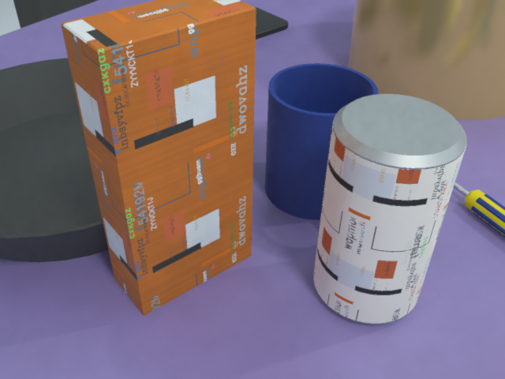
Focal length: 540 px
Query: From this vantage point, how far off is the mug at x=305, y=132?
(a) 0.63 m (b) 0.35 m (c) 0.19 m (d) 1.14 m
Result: (b) 0.35 m
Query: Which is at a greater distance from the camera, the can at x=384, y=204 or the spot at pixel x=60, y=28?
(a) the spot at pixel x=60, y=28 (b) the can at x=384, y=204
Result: (a) the spot at pixel x=60, y=28
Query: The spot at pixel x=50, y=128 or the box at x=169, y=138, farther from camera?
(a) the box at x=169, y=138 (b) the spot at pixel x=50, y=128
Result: (b) the spot at pixel x=50, y=128
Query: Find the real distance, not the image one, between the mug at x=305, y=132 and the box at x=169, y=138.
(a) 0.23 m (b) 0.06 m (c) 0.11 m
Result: (c) 0.11 m
